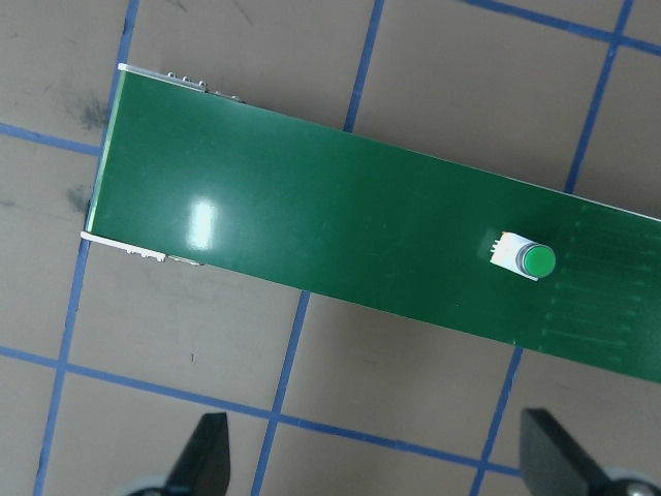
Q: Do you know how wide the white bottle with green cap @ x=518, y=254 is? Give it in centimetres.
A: 3.0
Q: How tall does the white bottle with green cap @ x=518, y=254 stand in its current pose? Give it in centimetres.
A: 6.3
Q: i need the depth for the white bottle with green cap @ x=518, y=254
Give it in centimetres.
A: 38.8
